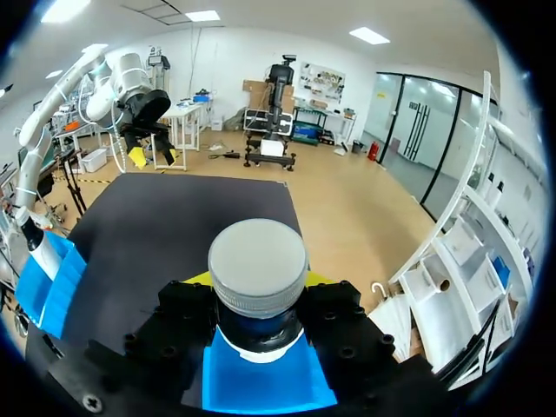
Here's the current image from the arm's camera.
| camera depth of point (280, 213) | 0.53 meters |
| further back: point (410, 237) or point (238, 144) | point (238, 144) |
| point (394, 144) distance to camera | 3.06 meters |
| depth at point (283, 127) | 3.23 meters |
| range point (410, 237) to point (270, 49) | 4.19 meters |
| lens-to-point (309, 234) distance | 1.57 meters |
